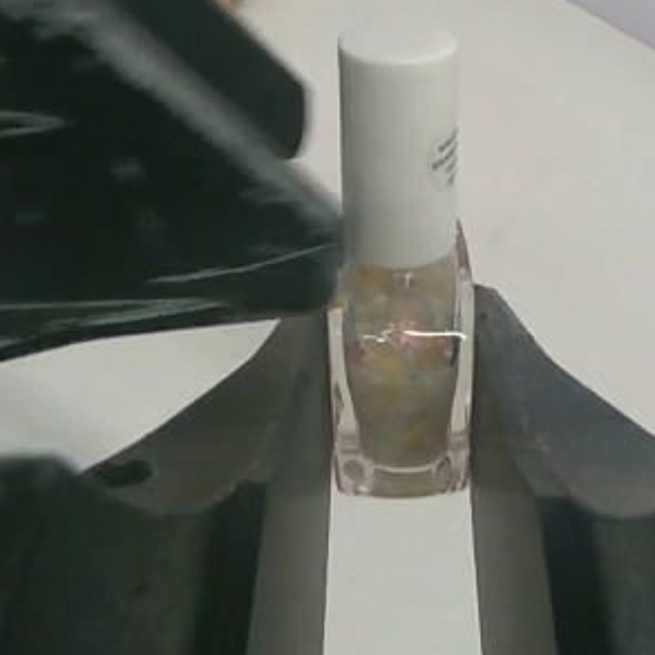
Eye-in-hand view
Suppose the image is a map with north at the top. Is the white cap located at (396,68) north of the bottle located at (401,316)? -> yes
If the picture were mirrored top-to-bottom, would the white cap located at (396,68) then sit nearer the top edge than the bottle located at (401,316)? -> no
